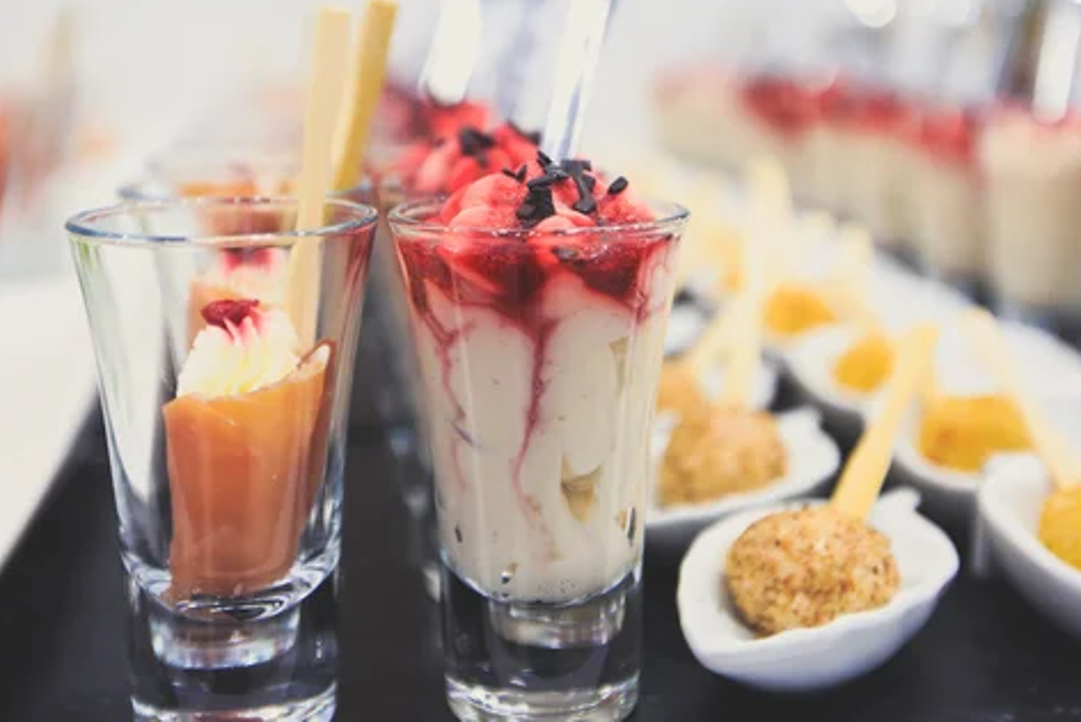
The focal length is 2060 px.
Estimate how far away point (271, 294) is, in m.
0.369
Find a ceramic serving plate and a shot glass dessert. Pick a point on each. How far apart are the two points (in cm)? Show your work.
Ceramic serving plate: at (825, 640), depth ≈ 37.9 cm
Shot glass dessert: at (541, 427), depth ≈ 37.2 cm
Difference in the image plane ≈ 6.6 cm
Depth difference = 37.9 − 37.2 = 0.7 cm
Straight-line distance = √(difference in the image plane² + depth difference²) = √(6.6² + 0.7²) = 6.6 cm
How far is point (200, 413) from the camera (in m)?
0.364
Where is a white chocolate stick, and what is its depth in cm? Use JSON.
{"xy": [317, 163], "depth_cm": 39.1}
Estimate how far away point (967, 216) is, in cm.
82.2
